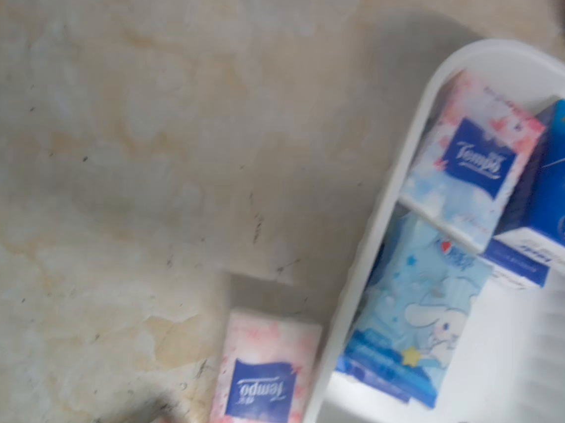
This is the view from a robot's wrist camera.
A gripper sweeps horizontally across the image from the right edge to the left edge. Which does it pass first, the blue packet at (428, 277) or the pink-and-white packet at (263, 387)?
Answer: the blue packet
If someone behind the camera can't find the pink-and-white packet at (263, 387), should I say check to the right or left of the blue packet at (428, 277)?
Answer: left
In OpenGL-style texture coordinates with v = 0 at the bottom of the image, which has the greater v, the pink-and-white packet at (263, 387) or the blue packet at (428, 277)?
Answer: the blue packet
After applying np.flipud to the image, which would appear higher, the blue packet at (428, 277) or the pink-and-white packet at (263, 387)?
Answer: the pink-and-white packet
